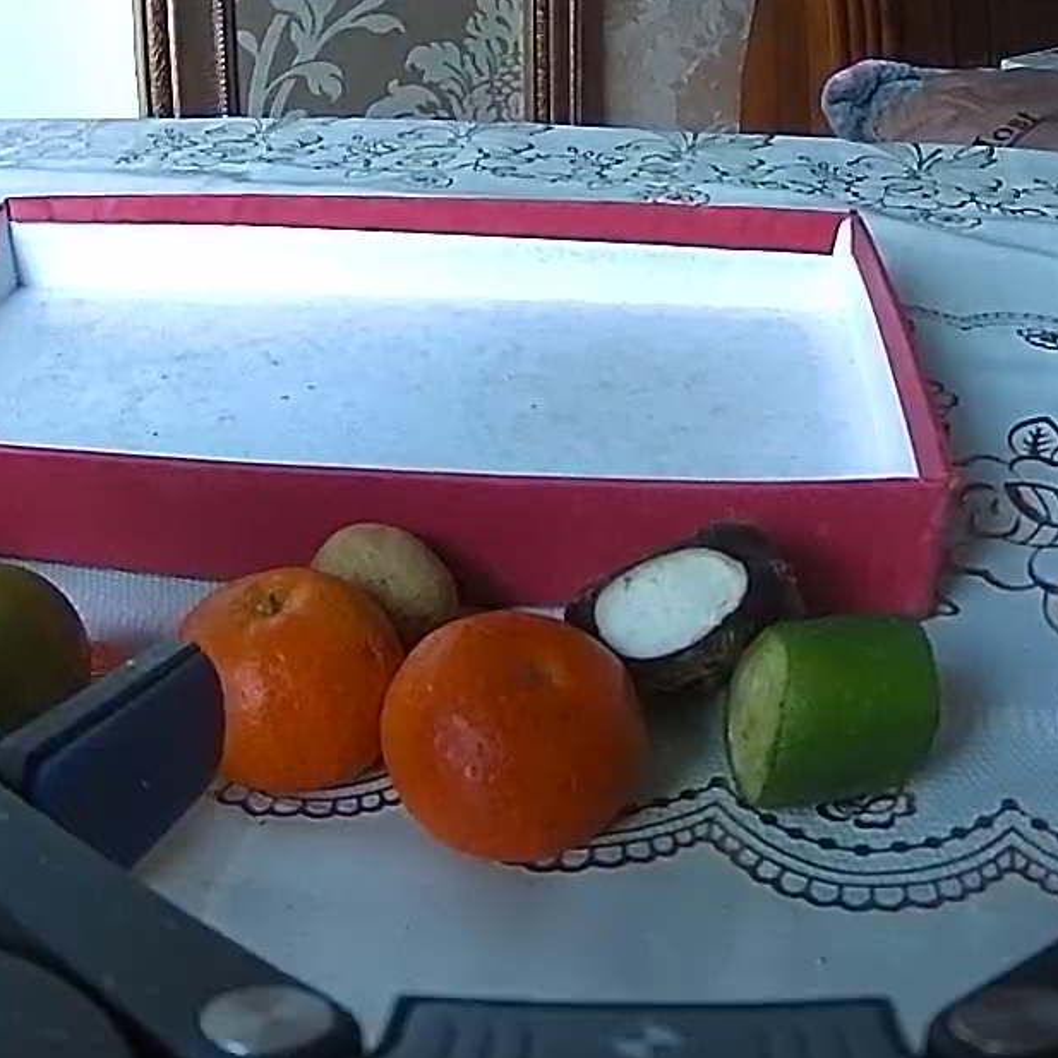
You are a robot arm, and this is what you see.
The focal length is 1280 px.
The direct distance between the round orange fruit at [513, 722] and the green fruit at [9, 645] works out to 10 cm.
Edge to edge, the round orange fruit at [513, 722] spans 4 cm.
